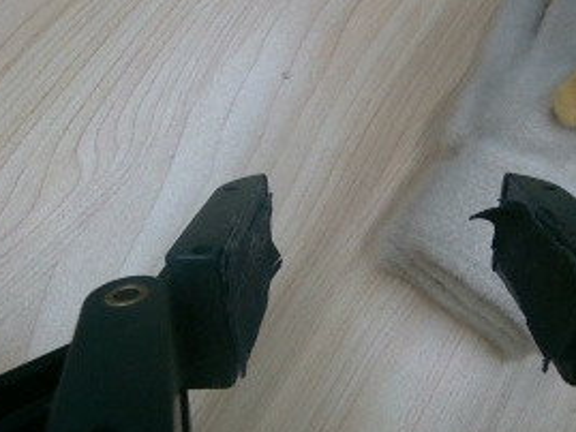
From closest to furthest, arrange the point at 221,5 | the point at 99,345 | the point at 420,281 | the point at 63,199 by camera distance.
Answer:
the point at 99,345 < the point at 420,281 < the point at 63,199 < the point at 221,5

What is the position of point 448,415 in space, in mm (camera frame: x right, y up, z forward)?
(62, -77, 171)

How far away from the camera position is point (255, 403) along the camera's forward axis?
174 mm

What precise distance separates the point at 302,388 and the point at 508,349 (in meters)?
0.081

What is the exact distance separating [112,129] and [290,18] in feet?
0.313

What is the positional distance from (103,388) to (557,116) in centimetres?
16.2

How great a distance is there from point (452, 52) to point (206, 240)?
0.607ft

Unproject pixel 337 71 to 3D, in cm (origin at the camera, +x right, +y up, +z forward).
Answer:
(2.3, 6.7, 21.4)

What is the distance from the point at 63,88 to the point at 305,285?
0.436 ft

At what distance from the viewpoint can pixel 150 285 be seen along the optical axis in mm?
78

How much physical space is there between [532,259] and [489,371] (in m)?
0.106

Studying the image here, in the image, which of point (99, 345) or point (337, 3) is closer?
point (99, 345)

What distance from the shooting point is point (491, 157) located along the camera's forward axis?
0.162m

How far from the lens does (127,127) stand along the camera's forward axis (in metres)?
0.207

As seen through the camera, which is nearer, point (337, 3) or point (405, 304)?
point (405, 304)

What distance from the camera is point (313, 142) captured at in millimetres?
204

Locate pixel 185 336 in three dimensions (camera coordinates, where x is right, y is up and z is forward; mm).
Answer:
(-17, -20, 80)

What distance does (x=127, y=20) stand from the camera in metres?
0.222

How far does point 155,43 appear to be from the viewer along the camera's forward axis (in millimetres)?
219

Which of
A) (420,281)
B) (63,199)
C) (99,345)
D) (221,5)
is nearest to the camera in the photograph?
(99,345)

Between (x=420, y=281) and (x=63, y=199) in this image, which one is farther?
(x=63, y=199)

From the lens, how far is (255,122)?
0.679 ft

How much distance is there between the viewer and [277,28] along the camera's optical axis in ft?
0.725
